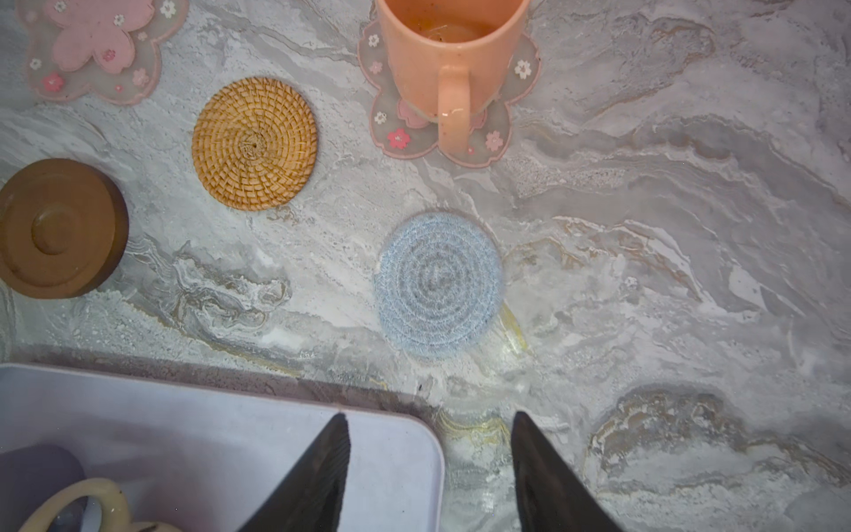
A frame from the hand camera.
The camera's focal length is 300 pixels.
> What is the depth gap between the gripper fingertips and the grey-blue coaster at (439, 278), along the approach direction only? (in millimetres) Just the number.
149
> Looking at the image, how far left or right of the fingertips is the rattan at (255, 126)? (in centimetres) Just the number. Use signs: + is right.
-15
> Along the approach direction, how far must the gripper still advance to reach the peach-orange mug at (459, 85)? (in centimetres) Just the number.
13
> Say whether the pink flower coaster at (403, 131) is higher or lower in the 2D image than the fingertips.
higher
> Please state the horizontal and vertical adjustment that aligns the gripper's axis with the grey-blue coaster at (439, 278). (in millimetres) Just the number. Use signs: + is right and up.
9, -32
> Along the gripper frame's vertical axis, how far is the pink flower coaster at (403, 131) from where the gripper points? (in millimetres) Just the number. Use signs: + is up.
66
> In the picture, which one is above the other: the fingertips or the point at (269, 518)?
the fingertips
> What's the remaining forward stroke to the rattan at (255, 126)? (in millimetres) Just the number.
211
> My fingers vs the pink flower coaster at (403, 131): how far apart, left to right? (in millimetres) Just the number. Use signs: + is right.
-21
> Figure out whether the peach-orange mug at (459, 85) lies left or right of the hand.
right
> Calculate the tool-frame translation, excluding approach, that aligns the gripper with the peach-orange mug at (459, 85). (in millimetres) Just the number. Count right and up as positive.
17, 95
